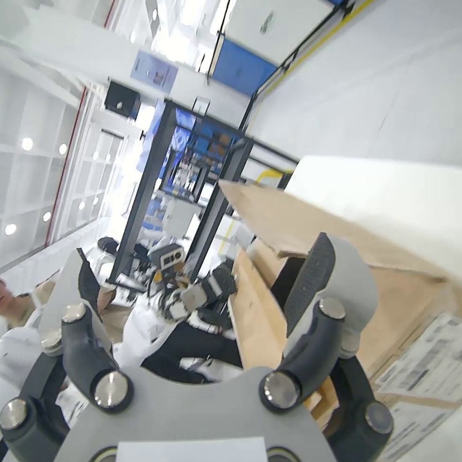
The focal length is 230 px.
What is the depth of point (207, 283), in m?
0.44
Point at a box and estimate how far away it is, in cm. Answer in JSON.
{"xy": [433, 339], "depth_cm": 15.0}
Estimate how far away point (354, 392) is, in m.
0.07
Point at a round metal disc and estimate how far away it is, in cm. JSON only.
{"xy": [14, 411], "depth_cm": 5.9}
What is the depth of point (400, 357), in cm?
15.6
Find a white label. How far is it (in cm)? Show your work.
Location: (229, 455)
Endpoints: (117, 455), (266, 455)
Apparent size = 266 − 117 = 149 px
Physical size ≈ 3.1 cm
Distance from the camera = focal length × physical size ÷ apparent size = 230 × 3.1 ÷ 149 = 4.8 cm
